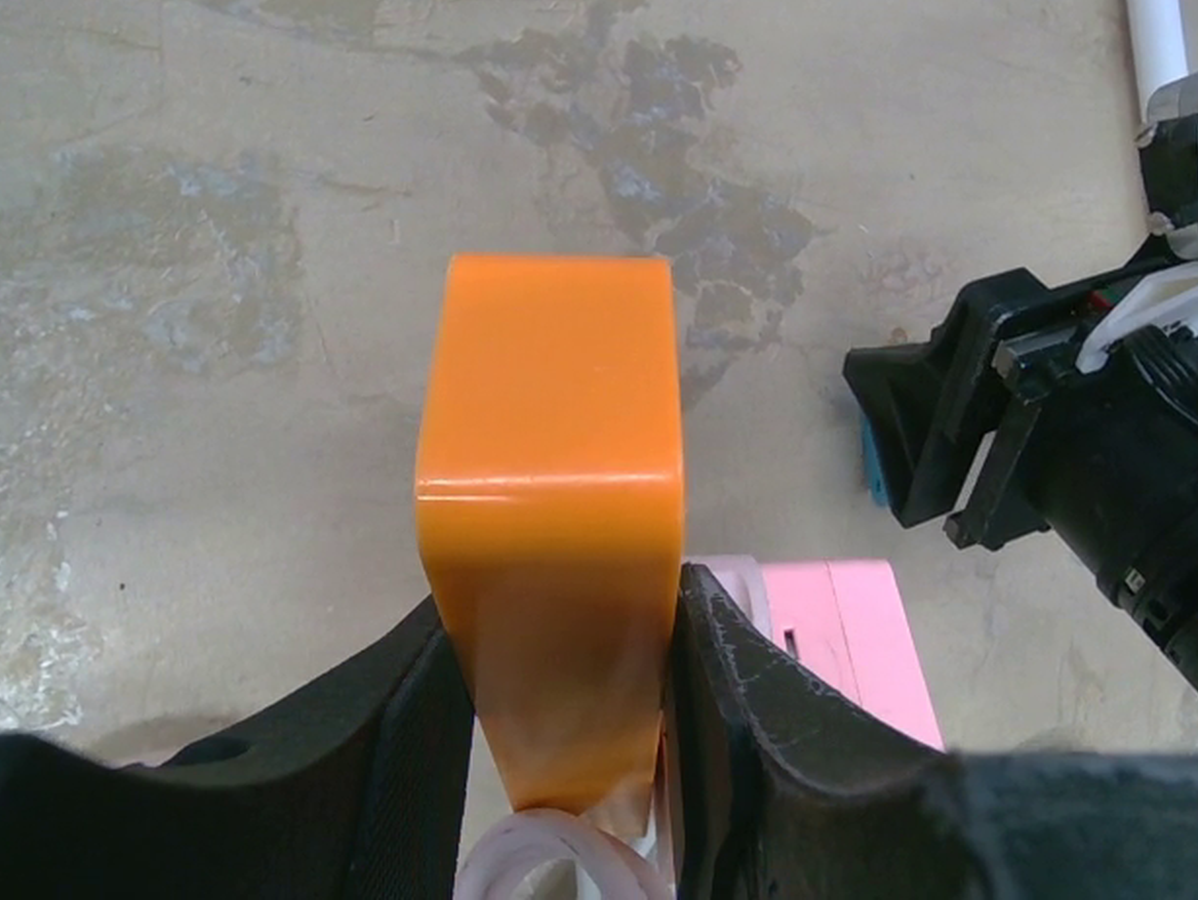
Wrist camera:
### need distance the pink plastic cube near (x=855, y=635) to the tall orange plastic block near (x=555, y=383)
It's about 5 in.

